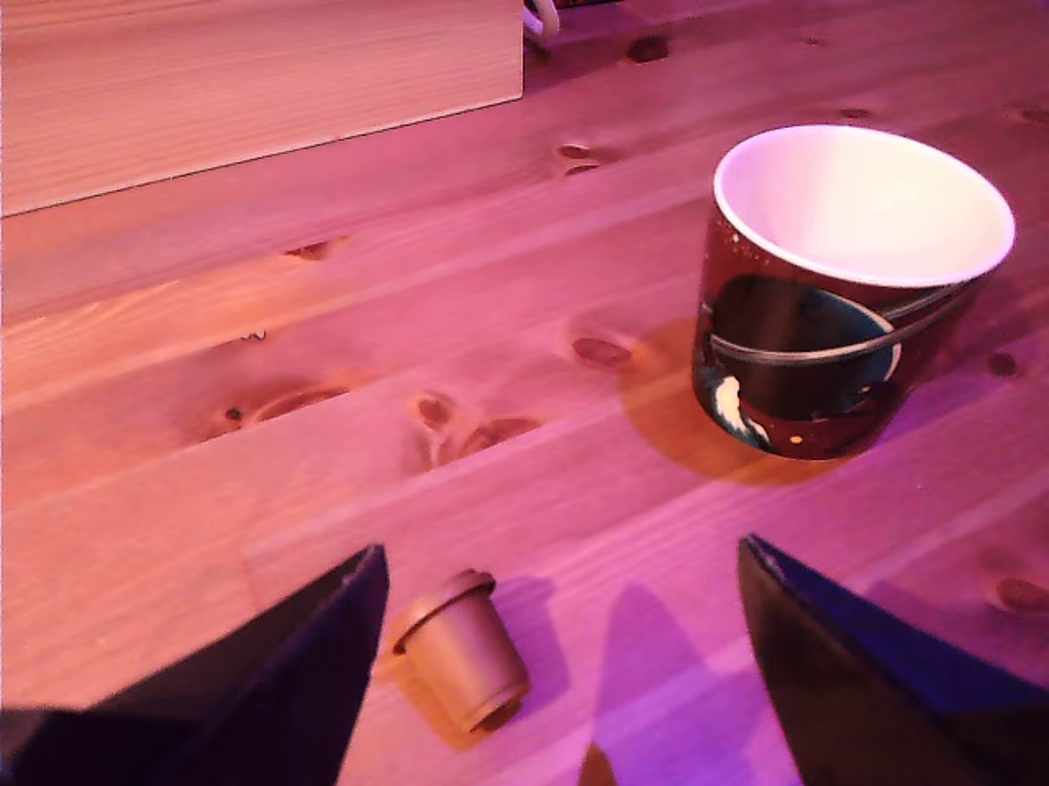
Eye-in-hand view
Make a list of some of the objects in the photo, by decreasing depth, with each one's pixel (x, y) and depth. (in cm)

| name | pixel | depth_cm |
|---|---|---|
| wooden box | [100, 95] | 32.2 |
| dark red paper cup | [840, 259] | 25.9 |
| small brown plastic pot | [454, 637] | 18.3 |

